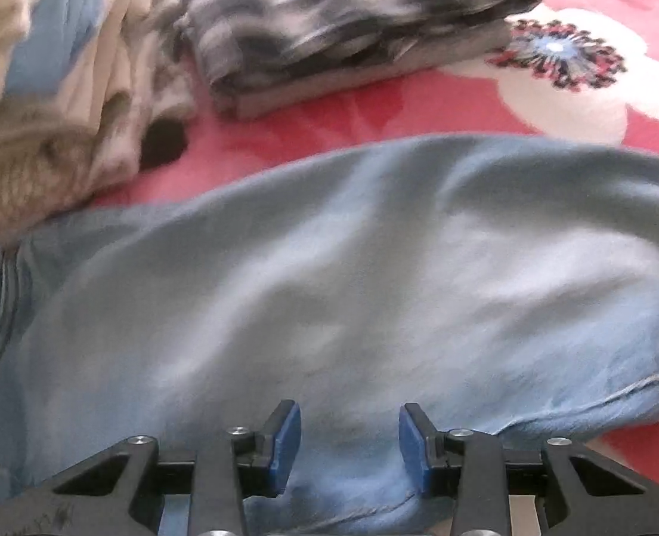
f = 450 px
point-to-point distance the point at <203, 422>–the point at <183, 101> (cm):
23.5
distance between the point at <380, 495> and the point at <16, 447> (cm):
17.4
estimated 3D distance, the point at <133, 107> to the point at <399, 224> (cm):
18.9
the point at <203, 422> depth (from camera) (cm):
15.7
